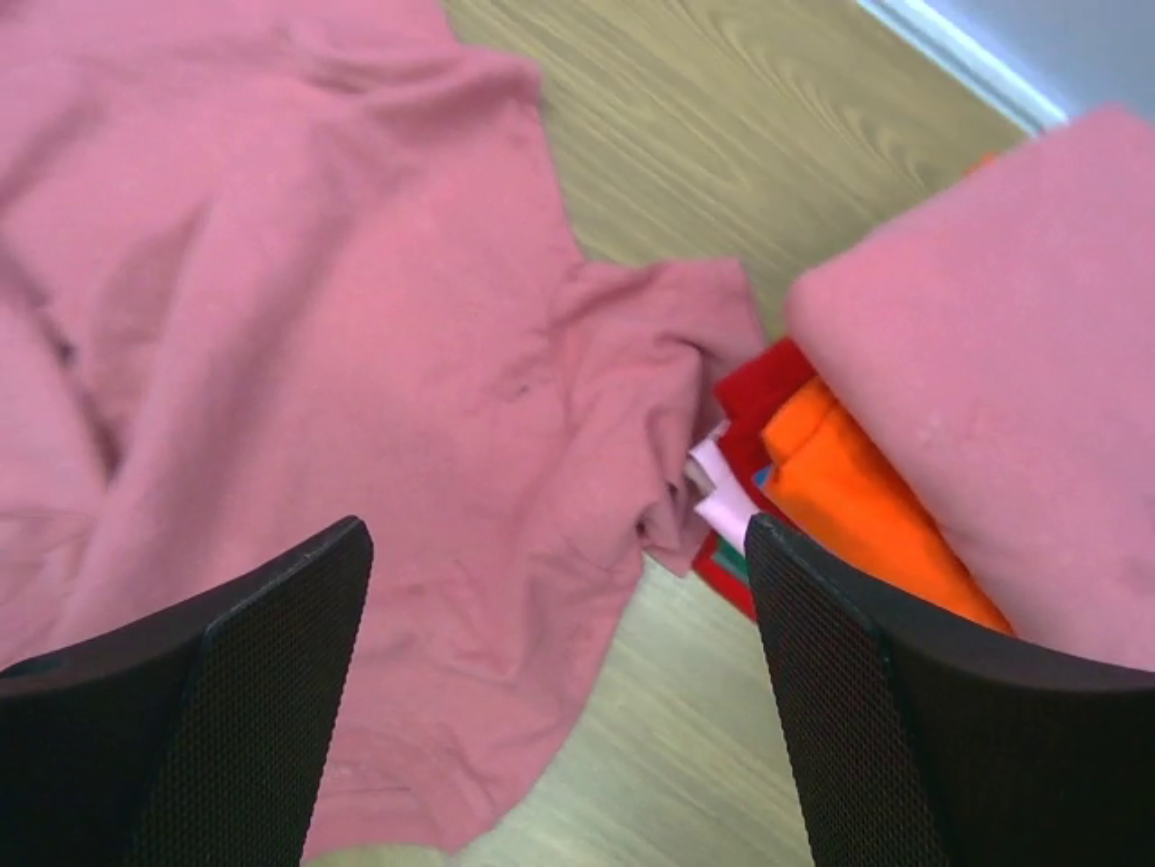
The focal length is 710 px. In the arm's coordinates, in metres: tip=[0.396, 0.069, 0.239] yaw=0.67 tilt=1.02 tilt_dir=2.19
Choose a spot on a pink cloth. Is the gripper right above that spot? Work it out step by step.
Pink cloth: pixel (302, 298)
Where the gripper would land: (539, 536)
Gap right in the image ≈ -0.125 m
Gap up in the image ≈ 0.126 m
Image right, in the arm's axes = (cos(yaw), sin(yaw)) = (cos(0.67), sin(0.67)) = (0.784, 0.621)
Image up, in the arm's axes = (-sin(yaw), cos(yaw)) = (-0.621, 0.784)
Move = gap right × image right + gap up × image up = -0.125 × (0.784, 0.621) + 0.126 × (-0.621, 0.784) = (-0.176, 0.021) m
New position = tip + move = (0.396, 0.069) + (-0.176, 0.021) = (0.220, 0.090) m
Distance to move = √((-0.176)² + 0.021²) = 0.177 m
Lined up (within 0.02 m)? 0.177 ≥ 0.02, so no
